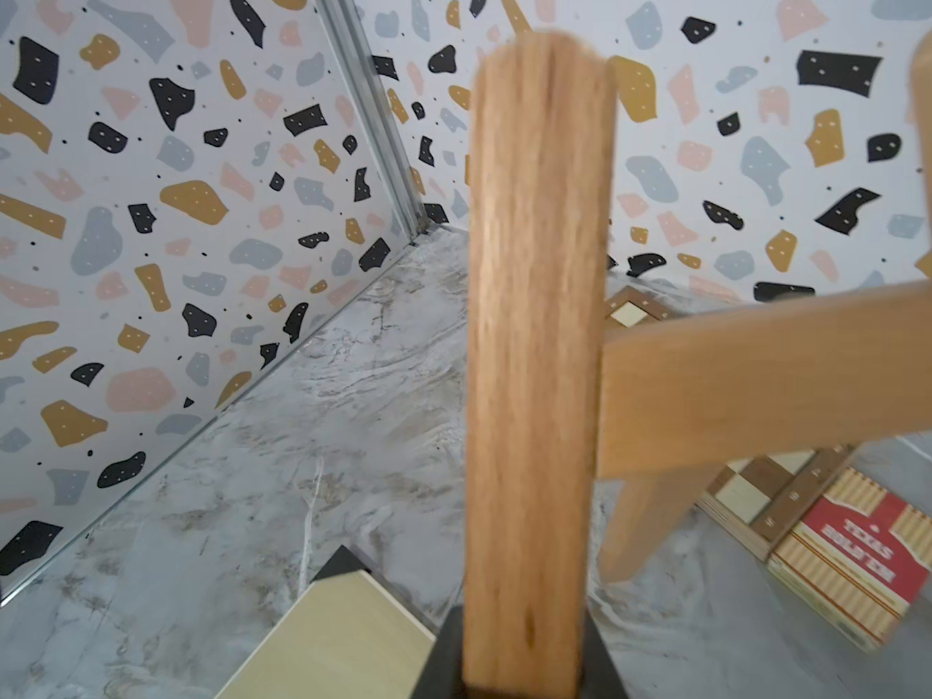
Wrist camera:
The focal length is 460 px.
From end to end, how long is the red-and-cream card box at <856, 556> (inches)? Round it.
4
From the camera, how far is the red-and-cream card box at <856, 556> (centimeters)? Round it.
29
